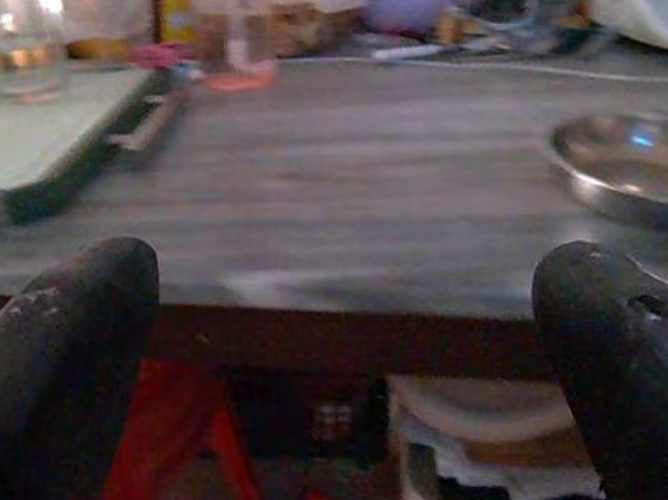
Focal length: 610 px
point (498, 225) z-depth (inches): 13.6
point (433, 462) depth (inches): 30.4
larger camera distance point (234, 265) or point (554, 474): point (554, 474)
closer to camera (point (491, 235) vs point (80, 406)): point (80, 406)
lens-to-point (280, 320) distance (inches): 11.8
straight-line distance point (280, 320) to point (80, 406) (inches): 9.1
point (554, 474)–point (433, 462) distance (inches): 5.6
real distance point (491, 235) to point (234, 265) (inches): 5.5
